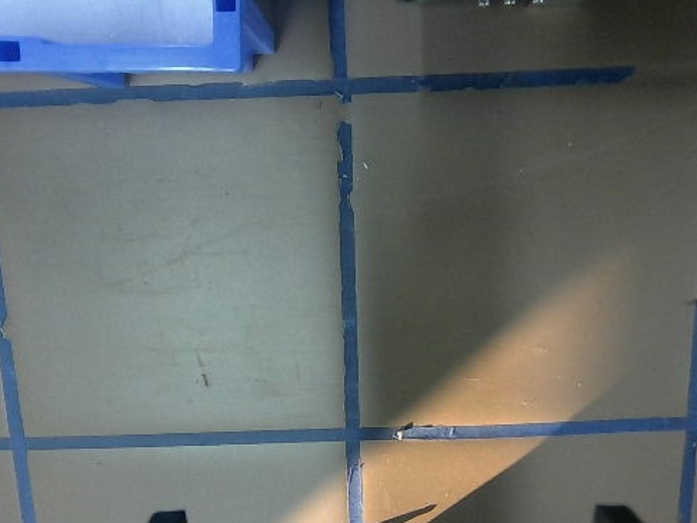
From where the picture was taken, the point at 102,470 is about 47.4 cm away.
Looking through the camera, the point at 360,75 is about 42.6 cm away.
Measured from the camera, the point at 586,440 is 47.3 cm away.
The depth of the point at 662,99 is 43.1 cm.
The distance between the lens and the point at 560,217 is 44.4 cm.
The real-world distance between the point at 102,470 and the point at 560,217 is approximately 36.9 cm.
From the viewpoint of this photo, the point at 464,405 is 46.7 cm away.
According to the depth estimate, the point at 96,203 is 43.9 cm from the camera.
